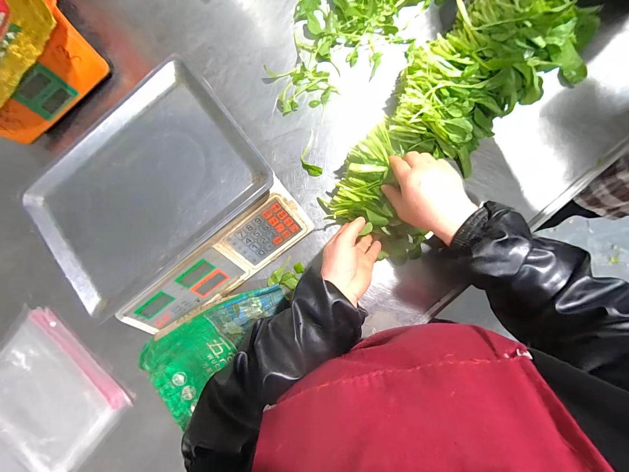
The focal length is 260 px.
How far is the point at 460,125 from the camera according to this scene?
373 millimetres

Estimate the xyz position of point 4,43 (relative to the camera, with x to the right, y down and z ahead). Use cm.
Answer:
(-46.1, -28.6, 39.4)

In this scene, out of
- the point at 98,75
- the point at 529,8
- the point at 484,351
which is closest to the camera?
the point at 484,351

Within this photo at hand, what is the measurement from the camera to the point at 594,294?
253 mm

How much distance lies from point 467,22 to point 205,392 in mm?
594

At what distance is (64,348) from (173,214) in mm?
366

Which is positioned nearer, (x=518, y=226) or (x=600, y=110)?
(x=518, y=226)

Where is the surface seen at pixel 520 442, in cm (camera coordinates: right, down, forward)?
(12.6, 12.6, 16.1)

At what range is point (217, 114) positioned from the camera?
36.8 centimetres

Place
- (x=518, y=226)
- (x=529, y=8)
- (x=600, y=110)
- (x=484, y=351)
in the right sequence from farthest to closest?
(x=600, y=110), (x=529, y=8), (x=518, y=226), (x=484, y=351)

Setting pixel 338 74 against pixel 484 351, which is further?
pixel 338 74

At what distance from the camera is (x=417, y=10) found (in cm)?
44.0

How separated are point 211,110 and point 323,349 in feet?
1.14

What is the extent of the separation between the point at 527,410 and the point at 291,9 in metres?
0.62

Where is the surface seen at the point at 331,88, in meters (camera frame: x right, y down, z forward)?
(0.030, -0.254, 0.457)

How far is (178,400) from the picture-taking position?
453mm

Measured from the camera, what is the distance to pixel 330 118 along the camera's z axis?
1.499 feet

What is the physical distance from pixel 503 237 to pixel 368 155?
20.4cm

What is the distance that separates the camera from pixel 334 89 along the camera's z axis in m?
0.46

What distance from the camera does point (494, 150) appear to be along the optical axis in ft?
1.33

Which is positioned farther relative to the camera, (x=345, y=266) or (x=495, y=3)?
(x=495, y=3)

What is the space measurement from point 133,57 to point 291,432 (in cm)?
67.3

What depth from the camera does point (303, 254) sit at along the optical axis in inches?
17.79
